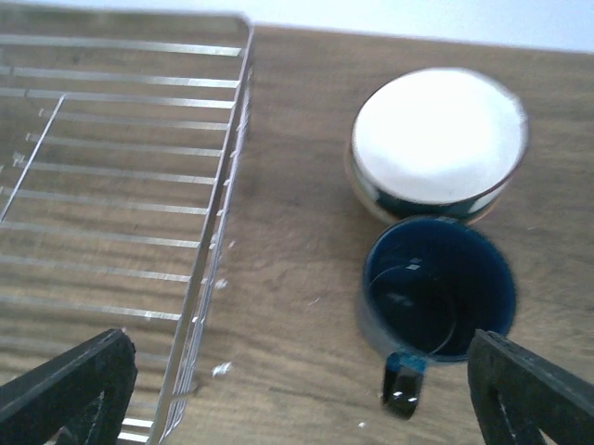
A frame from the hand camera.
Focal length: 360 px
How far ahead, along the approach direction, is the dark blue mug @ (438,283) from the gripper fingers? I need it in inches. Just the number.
6.6
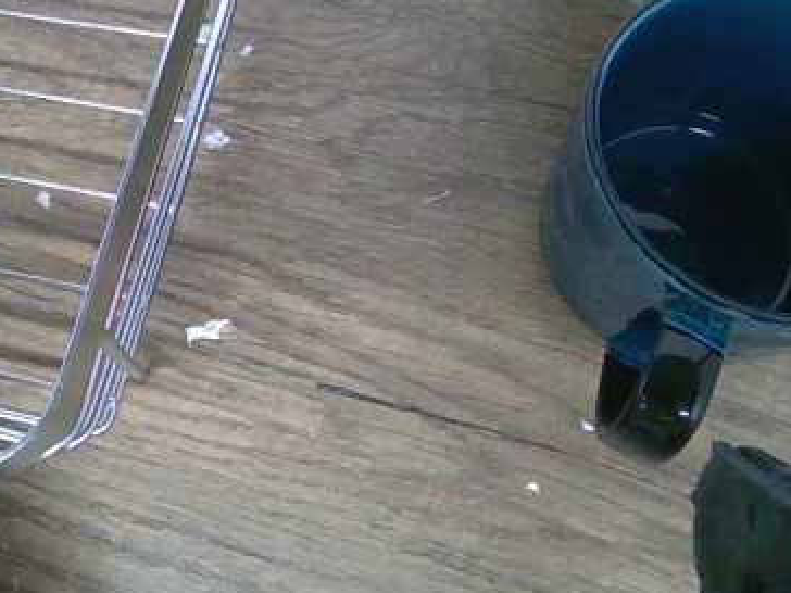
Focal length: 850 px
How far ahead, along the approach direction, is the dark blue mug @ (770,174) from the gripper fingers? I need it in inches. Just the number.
6.6
